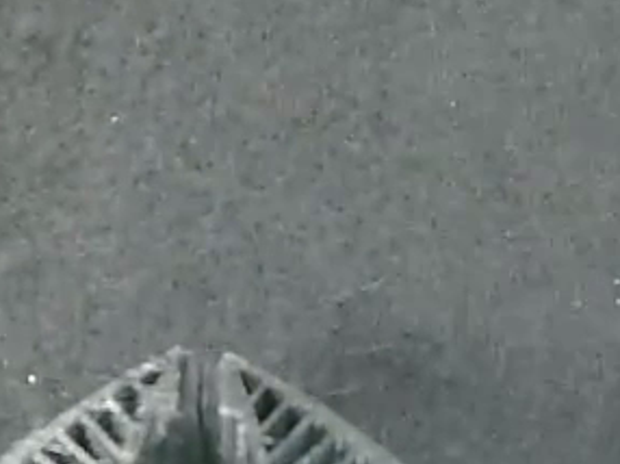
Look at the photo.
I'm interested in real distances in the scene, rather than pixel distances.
Question: I want to know how far point <449, 70> is from point <575, 68>. Answer in a sentence.
Answer: That's roughly 2 centimeters.

Question: Which is further into the scene, point <122, 426> or point <575, 68>? Answer in a sentence.
Answer: It's point <575, 68>.

Question: Compute the depth of point <76, 22> in camera coordinates. Answer in a sentence.
Answer: The depth is 17 centimeters.

Question: depth from camera for point <449, 70>
Tell me briefly.
Answer: Looks like 18 centimeters.

Question: How far away does point <50, 321> sit from the point where this was shot? Tell me briefly.
Answer: 16 centimeters from the camera.

Question: What depth would a depth sensor at the camera report for point <289, 391>? Tell me briefly.
Answer: About 12 centimeters from the camera.

Question: From where this photo was taken, how far away is point <92, 263>? Tell me briefly.
Answer: Estimated at 16 centimeters.

